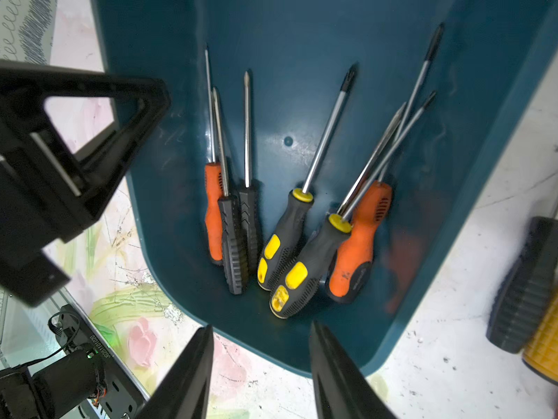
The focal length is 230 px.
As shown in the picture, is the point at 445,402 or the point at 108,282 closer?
the point at 445,402

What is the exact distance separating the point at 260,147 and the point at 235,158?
0.022 metres

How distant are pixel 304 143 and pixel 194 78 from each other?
88 mm

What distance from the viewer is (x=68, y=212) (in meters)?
0.084

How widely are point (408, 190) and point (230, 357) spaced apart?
223 millimetres

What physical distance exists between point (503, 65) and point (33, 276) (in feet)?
0.512

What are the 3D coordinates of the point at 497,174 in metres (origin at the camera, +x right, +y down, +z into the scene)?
(0.129, -0.020, 0.152)

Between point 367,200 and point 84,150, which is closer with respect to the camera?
point 84,150

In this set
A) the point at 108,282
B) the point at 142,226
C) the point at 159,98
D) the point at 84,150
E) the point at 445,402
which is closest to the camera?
the point at 84,150

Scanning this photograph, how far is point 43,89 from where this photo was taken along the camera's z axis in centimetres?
7.9

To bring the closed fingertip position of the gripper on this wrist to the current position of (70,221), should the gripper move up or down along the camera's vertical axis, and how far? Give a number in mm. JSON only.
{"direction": "up", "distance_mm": 45}

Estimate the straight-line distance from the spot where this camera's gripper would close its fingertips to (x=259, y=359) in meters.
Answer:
0.160

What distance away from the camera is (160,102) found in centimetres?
12.8

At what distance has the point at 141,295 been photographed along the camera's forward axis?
0.941 feet

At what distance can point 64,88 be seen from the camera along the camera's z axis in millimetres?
86

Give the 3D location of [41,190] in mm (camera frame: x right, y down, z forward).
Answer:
(-82, -6, 73)

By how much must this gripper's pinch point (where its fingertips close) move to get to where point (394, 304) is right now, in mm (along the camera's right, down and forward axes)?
(61, -8, 18)

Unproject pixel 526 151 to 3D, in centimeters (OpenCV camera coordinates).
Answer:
(14.0, -3.1, 14.6)

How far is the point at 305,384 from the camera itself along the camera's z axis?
0.701ft

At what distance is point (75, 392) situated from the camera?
0.288 metres

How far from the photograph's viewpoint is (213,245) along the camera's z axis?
0.614ft

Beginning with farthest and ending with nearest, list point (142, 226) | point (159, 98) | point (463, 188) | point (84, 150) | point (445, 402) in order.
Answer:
point (445, 402)
point (142, 226)
point (159, 98)
point (84, 150)
point (463, 188)

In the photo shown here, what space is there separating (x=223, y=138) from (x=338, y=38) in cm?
9.4

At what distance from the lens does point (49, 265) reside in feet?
0.242

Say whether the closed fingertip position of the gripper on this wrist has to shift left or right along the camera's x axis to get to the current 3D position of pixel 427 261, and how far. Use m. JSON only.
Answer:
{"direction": "right", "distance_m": 0.063}

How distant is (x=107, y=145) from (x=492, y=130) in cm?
15.3

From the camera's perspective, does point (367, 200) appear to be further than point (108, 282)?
No
